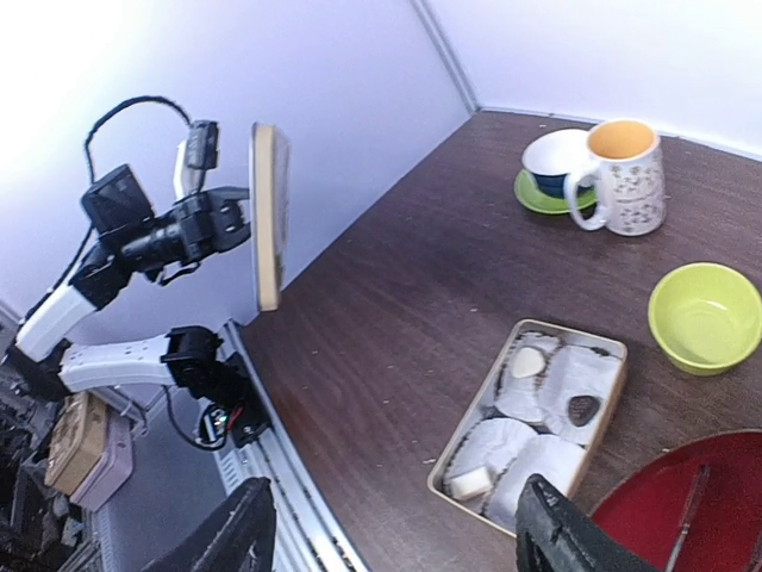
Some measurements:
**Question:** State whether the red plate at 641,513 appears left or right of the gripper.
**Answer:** right

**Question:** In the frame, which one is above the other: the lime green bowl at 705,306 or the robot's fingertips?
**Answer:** The lime green bowl at 705,306.

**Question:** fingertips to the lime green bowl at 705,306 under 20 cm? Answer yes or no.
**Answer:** No.

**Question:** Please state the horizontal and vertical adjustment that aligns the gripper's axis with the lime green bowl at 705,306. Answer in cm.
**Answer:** right by 31.5, down by 6.1

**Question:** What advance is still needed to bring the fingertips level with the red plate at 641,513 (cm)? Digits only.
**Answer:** 9.2

